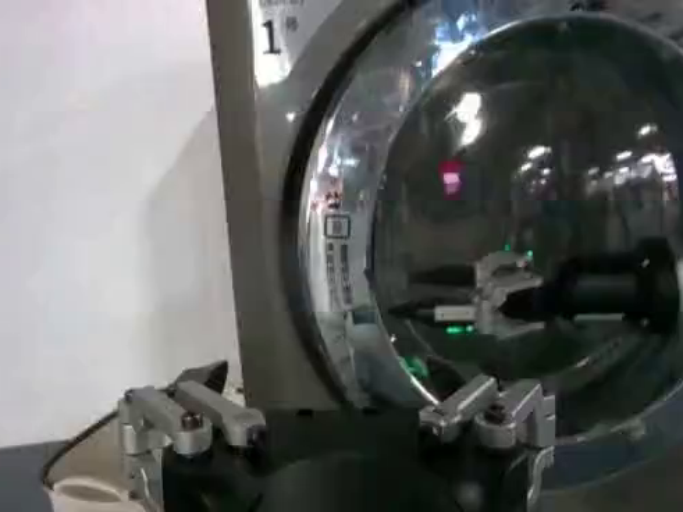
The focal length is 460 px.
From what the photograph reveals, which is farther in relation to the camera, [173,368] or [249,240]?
[173,368]

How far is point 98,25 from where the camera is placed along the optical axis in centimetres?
124.7

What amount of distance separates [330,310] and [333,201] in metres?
0.088

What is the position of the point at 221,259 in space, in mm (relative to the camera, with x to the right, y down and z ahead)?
(-350, 10, 1319)

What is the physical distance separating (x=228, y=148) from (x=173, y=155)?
0.885 m

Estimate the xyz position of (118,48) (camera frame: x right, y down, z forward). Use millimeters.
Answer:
(-629, -587, 1256)

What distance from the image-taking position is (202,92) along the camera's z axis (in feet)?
4.236

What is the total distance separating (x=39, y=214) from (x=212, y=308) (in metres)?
0.555

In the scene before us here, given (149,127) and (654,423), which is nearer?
(654,423)

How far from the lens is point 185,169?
1.295m

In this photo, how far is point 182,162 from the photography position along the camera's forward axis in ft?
4.241

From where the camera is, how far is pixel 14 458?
1220 mm

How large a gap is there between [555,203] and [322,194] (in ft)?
1.045

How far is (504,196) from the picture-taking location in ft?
1.764

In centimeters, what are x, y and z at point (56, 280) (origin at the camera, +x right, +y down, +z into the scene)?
(-81.9, 7.0, 126.0)

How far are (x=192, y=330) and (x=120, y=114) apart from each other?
0.650 m

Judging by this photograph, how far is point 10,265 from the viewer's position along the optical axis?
124.1cm

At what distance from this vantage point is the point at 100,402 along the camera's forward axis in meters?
1.293

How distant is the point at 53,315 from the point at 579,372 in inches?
51.91

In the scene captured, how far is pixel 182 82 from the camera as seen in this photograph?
128.3 cm

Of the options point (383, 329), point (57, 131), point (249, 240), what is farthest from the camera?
point (57, 131)

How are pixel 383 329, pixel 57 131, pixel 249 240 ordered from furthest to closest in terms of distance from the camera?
pixel 57 131
pixel 249 240
pixel 383 329

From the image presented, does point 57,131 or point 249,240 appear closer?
point 249,240
